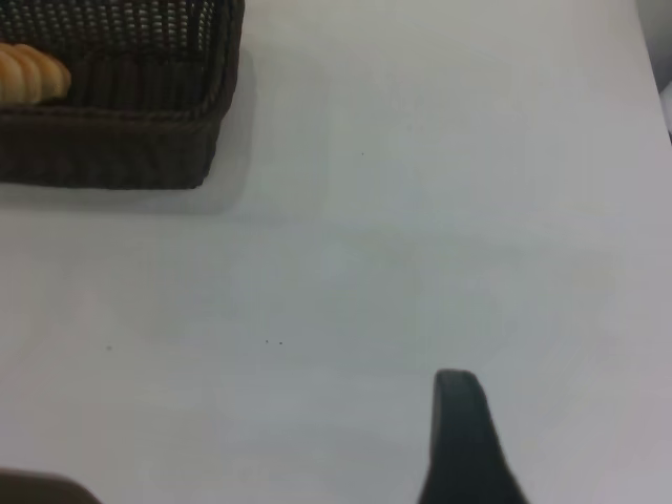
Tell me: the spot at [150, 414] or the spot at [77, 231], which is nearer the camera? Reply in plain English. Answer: The spot at [150, 414] is closer.
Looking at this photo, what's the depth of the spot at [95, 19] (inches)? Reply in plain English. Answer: Roughly 21.9 inches from the viewpoint.
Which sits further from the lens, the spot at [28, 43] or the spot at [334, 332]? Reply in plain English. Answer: Probably the spot at [28, 43].
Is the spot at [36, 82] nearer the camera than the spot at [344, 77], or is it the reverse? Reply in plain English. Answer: That would be the spot at [36, 82].
